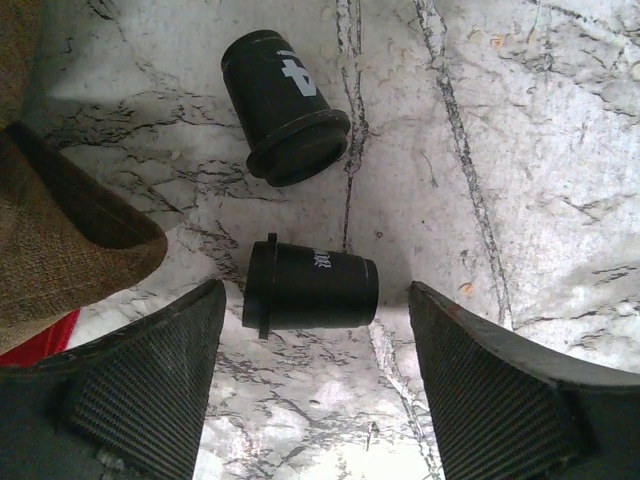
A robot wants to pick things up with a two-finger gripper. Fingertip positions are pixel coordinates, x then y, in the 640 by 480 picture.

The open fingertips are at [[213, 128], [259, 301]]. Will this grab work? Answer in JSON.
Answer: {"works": false, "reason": "slips"}

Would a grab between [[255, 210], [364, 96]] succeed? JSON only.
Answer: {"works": true}

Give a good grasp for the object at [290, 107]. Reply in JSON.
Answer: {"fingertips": [[216, 137], [369, 84]]}

